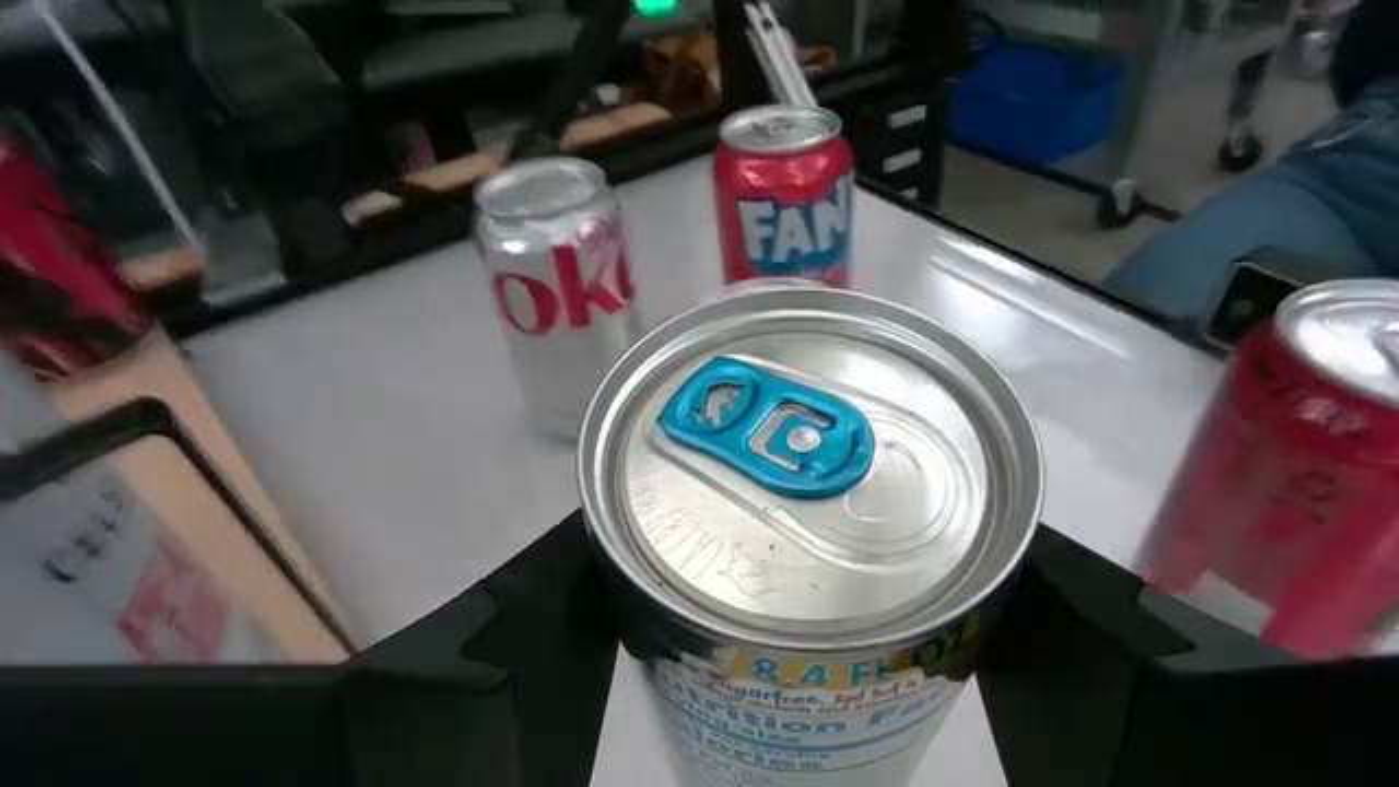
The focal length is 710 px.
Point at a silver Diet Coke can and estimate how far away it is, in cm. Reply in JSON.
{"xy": [551, 239], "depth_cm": 28.0}
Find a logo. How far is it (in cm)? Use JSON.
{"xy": [794, 232], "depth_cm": 31.6}
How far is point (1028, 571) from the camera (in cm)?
7.8
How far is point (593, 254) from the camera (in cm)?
29.0
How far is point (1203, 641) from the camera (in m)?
0.062
